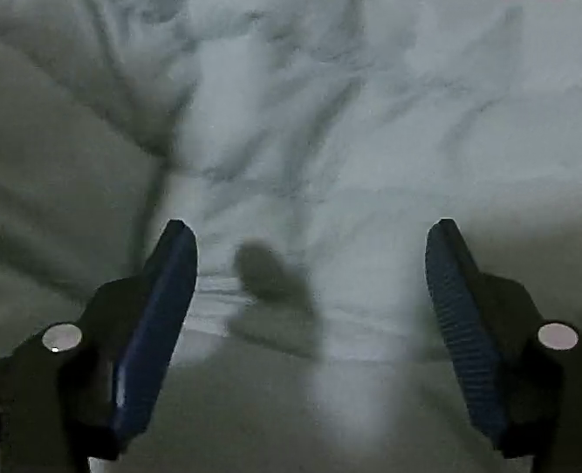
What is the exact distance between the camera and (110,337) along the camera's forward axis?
0.082m

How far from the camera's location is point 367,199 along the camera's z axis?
0.164 meters

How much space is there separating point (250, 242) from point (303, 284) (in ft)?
0.069

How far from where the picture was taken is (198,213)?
6.74 inches

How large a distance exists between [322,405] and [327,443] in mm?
11

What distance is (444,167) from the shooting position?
0.163 meters

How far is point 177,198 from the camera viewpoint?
0.175 metres

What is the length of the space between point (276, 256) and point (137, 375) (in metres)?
0.085

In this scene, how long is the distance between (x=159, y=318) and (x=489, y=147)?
118mm

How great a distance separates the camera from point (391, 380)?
140 millimetres

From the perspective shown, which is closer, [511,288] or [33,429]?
[33,429]

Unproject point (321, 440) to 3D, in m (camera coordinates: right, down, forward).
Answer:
(0.007, 0.053, 0.133)

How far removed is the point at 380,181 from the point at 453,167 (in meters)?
0.023

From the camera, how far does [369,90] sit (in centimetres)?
17.8

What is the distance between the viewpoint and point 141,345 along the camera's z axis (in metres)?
0.085

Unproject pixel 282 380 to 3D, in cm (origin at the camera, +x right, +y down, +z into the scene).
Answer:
(-0.3, 3.9, 14.3)

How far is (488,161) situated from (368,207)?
4.1cm

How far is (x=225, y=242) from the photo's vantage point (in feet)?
0.541

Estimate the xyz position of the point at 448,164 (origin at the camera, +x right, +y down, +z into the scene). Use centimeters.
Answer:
(4.9, -2.1, 16.4)
